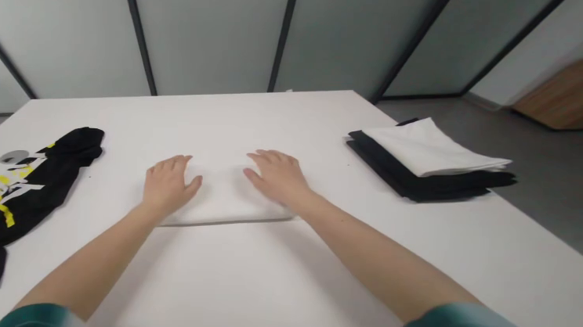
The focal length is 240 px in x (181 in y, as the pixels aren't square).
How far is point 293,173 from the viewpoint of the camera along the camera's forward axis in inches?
17.92

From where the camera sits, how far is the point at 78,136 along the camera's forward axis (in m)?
0.509

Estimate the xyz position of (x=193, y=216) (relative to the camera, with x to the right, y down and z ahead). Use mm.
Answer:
(-168, 126, 405)

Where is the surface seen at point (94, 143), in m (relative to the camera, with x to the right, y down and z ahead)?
(-0.499, -0.068, 0.509)

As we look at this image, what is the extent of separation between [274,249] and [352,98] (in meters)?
0.828

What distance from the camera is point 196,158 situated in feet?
1.762

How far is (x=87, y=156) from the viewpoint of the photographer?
0.474m

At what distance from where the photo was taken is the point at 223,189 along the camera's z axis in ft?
1.530

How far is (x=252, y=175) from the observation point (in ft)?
1.463

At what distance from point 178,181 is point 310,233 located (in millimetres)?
247

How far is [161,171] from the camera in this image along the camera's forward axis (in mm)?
397

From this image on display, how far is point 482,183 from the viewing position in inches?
25.44

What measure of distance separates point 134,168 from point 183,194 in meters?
0.204

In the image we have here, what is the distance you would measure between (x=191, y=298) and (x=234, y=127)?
1.772 feet

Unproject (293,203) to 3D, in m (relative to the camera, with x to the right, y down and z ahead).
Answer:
(0.000, 0.081, 0.399)

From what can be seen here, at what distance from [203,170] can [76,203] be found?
26.9 centimetres

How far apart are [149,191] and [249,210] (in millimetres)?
181

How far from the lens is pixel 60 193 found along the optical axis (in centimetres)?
37.6
